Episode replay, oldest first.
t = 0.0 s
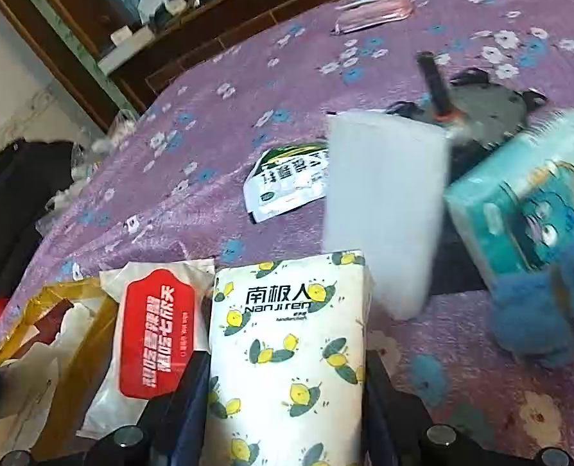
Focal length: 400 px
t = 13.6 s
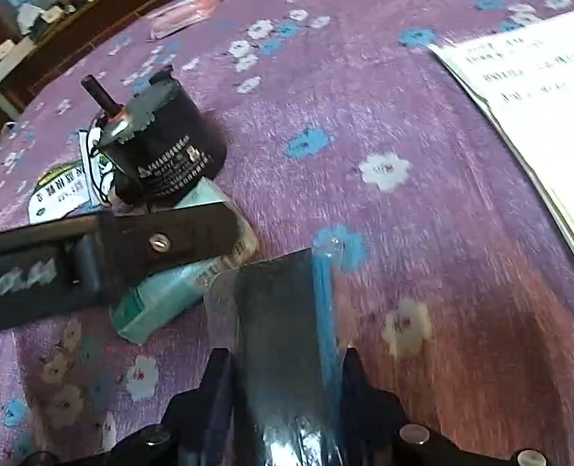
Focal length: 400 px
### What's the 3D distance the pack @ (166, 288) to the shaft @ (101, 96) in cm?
~11 centimeters.

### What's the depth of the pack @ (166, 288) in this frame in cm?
~15 centimeters.

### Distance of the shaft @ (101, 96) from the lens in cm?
~19 centimeters.

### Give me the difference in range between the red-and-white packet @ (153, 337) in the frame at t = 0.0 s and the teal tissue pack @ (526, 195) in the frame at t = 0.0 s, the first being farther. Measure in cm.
~7 centimeters.

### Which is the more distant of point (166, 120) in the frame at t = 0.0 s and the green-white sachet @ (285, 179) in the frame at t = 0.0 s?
Point (166, 120) in the frame at t = 0.0 s.

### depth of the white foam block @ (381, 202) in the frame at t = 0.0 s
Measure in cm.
~16 centimeters.

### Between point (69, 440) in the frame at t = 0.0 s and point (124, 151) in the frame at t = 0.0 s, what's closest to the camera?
Point (69, 440) in the frame at t = 0.0 s.

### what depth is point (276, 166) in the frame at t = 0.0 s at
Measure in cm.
~26 centimeters.

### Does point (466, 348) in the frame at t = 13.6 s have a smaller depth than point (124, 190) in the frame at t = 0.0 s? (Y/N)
Y.

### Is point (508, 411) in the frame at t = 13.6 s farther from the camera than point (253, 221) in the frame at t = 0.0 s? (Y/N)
N.

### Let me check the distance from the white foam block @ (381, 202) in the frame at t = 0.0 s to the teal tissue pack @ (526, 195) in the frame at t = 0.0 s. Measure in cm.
~6 centimeters.

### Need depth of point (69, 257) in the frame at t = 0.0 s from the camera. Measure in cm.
~41 centimeters.

